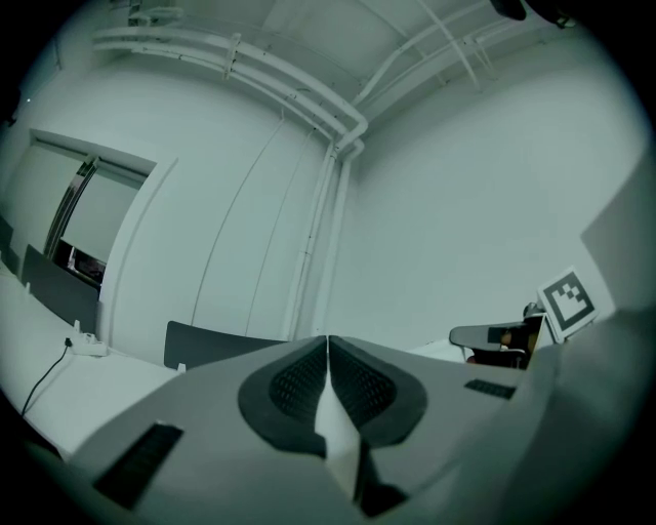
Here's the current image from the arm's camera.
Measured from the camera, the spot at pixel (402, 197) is 42.2 inches away.
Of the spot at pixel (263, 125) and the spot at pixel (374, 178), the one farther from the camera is the spot at pixel (374, 178).
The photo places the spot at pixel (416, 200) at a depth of 37.9 inches.
